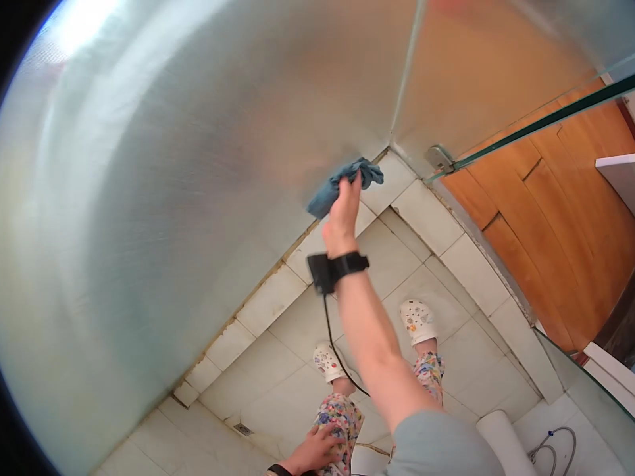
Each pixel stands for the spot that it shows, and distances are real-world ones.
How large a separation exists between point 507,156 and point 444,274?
49.4 cm

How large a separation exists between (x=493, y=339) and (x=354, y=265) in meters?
0.746

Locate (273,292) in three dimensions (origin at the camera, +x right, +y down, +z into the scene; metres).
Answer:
(-0.145, 0.175, 0.778)

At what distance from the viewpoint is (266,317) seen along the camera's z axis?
2.608 ft

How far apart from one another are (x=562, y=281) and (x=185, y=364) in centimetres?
169.8

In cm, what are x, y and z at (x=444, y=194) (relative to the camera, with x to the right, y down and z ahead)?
(36.1, -12.6, 62.4)

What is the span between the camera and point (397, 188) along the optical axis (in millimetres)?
654

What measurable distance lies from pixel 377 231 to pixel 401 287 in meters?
0.207

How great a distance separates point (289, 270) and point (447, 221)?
50.1cm

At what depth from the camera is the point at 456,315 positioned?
726 millimetres

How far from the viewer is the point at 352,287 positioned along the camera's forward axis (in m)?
0.386

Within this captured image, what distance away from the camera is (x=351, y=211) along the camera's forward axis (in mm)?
422

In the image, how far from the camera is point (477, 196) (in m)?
0.695

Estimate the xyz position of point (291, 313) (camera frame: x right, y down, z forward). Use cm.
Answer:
(-9.9, 27.2, 85.9)

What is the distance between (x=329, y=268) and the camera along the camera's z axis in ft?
1.329

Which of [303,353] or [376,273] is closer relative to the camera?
[376,273]

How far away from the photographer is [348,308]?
38.6 cm

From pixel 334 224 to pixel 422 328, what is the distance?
0.519m

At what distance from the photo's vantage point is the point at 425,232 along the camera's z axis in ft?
2.174
